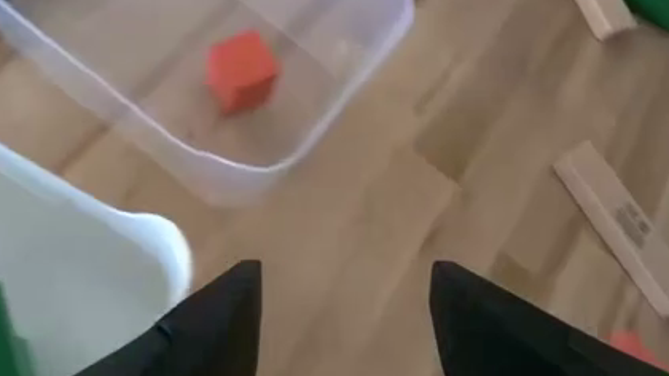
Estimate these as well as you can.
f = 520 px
By my estimate, the point at (585, 53) is 413 millimeters from the camera.
By my estimate, the point at (133, 247) is 239 millimeters from the camera.
By my estimate, the point at (117, 126) is 272 millimeters from the camera.
